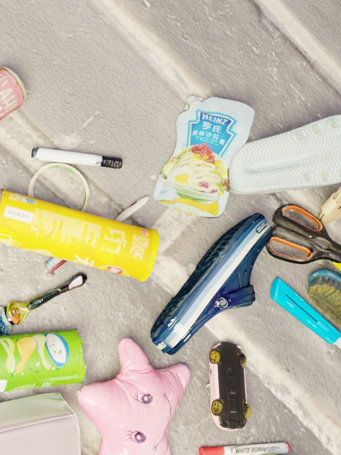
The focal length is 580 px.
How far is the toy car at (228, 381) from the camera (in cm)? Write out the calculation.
Edge pixels: (224, 341), (231, 430)
Real span across the view ≈ 12.7 cm
Span in pixels = √((231 − 224)² + (430 − 341)²) = 89 px
Depth = focal length × real span ÷ span in pixels = 580 × 12.7 ÷ 89 = 82.8 cm
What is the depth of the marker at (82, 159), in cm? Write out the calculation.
Edge pixels: (31, 152), (122, 165)
Real span across the view ≈ 12.9 cm
Span in pixels = √((122 − 31)² + (165 − 152)²) = 92 px
Depth = focal length × real span ÷ span in pixels = 580 × 12.9 ÷ 92 = 81.3 cm
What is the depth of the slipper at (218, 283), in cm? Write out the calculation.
Edge pixels: (265, 217), (163, 353)
Real span across the view ≈ 23.6 cm
Span in pixels = √((265 − 163)² + (353 − 217)²) = 170 px
Depth = focal length × real span ÷ span in pixels = 580 × 23.6 ÷ 170 = 80.5 cm
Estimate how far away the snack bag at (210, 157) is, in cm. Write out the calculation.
Edge pixels: (224, 98), (186, 213)
Real span across the view ≈ 18.1 cm
Span in pixels = √((224 − 186)² + (213 − 98)²) = 121 px
Depth = focal length × real span ÷ span in pixels = 580 × 18.1 ÷ 121 = 86.8 cm
